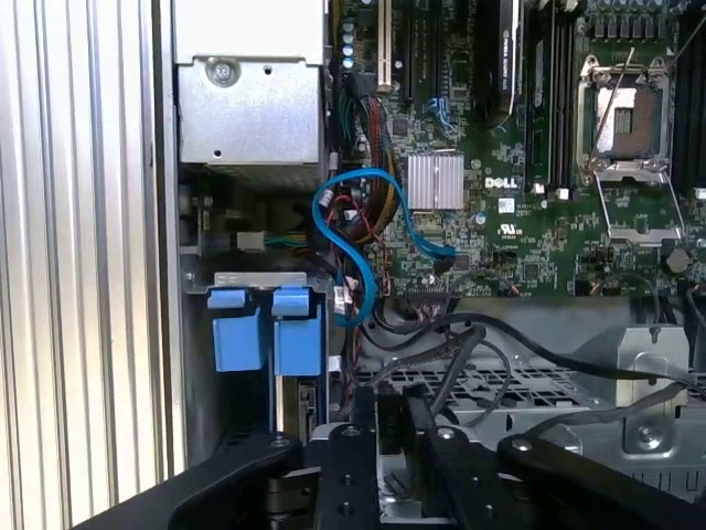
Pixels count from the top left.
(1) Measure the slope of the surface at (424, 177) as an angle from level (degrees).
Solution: Approximately 5 deg.
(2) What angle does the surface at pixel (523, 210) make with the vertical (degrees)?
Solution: Approximately 89 deg.
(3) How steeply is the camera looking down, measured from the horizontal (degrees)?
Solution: Approximately 86 deg.
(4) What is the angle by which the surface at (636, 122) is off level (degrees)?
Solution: Approximately 2 deg.
